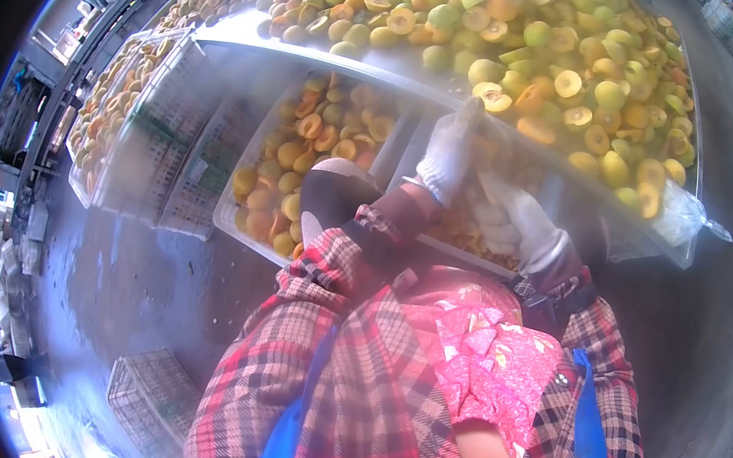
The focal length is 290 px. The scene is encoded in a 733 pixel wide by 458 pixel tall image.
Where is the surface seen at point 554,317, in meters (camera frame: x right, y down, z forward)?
(0.221, 0.103, 0.278)

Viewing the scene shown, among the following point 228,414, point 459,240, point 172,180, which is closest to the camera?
point 228,414

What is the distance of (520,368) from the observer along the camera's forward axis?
20.6 cm

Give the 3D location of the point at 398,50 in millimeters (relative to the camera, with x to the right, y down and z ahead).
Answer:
(53, -391, 542)

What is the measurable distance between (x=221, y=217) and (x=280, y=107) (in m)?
0.335

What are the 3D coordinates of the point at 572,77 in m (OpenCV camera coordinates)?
(0.365, -0.298, 0.383)

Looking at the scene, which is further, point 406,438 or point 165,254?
point 165,254

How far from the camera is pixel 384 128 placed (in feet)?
2.208

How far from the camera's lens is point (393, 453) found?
13.1cm

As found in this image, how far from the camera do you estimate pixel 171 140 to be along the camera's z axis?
2.299ft

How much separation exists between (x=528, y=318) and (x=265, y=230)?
62.5cm

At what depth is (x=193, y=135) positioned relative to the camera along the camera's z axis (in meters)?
0.785

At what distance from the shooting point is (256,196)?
0.715 m

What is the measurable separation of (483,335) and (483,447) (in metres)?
0.127

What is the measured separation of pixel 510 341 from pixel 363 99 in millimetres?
664

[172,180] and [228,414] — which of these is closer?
[228,414]

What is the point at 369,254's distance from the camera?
0.341 m

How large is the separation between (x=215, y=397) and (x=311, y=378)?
0.076 meters

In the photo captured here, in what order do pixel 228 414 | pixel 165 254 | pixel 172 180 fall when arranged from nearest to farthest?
pixel 228 414, pixel 172 180, pixel 165 254

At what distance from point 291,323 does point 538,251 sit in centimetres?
29.9

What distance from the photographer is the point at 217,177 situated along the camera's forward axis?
969 millimetres

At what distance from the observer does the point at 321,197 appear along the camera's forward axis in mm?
458
